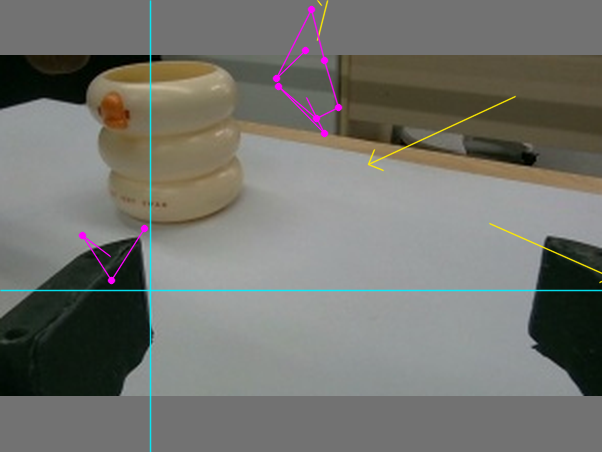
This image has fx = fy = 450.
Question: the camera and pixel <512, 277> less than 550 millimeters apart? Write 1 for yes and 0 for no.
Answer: 1

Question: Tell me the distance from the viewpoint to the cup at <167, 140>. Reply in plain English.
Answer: About 295 millimeters.

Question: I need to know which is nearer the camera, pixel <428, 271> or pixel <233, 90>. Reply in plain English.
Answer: Going with pixel <428, 271>.

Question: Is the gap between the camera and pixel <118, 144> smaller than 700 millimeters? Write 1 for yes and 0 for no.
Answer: 1

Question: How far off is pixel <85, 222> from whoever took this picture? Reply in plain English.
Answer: 331 millimeters, roughly.

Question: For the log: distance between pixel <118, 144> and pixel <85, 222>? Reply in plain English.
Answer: 72 millimeters

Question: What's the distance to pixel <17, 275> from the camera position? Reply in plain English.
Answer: Estimated at 272 millimeters.

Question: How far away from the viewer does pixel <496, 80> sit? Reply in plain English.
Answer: I'd say 1301 millimeters.

